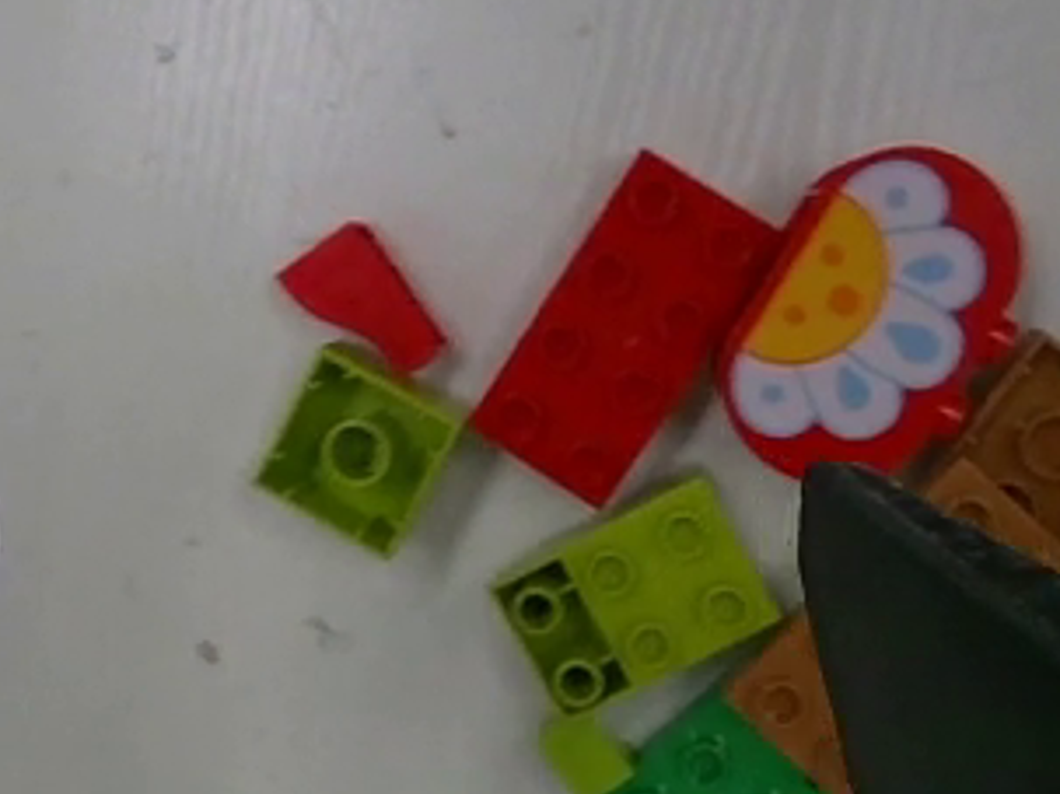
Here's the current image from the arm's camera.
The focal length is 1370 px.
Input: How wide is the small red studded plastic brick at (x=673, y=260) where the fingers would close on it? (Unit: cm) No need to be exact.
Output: 3
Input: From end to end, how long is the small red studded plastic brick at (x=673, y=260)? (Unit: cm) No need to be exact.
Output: 6
